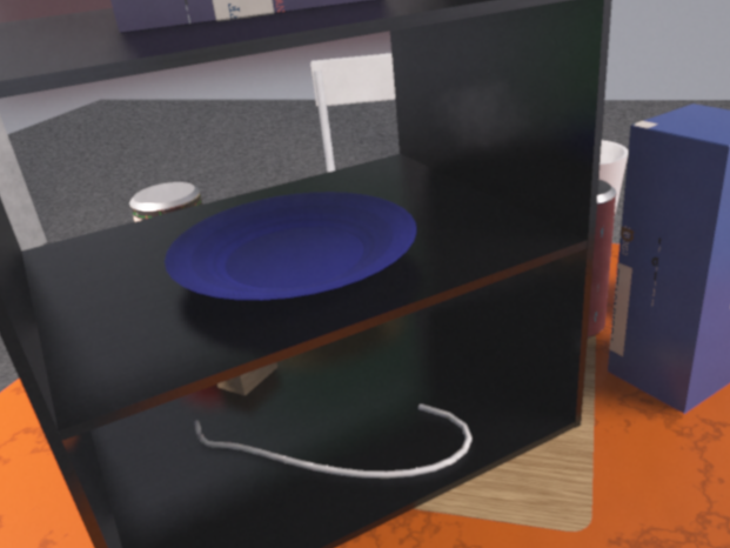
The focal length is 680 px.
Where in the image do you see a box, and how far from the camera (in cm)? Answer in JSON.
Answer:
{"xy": [692, 248], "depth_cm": 43.9}

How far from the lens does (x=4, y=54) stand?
308 millimetres

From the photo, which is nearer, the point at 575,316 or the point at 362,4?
the point at 362,4

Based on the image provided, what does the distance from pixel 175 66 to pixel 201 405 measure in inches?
13.53

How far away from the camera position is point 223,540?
1.395 ft

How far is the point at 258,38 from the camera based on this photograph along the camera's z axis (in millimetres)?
284

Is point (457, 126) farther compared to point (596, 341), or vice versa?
point (596, 341)

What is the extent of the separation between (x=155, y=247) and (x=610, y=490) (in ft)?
1.141

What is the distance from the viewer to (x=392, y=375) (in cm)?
56.1

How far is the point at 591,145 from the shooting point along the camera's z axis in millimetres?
393

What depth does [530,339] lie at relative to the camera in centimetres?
50.7

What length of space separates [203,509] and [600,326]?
1.174 feet

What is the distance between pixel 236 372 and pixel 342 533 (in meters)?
0.149

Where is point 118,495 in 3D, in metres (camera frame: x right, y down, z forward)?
(-0.171, 0.154, 0.472)

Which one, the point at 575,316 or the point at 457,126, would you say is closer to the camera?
the point at 575,316

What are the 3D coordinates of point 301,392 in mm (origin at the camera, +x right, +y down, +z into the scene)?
(-52, 97, 555)

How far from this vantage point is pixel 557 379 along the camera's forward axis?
491 millimetres

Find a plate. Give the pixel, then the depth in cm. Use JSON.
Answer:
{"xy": [290, 245], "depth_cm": 44.7}

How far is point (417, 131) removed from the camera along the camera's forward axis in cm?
56.9
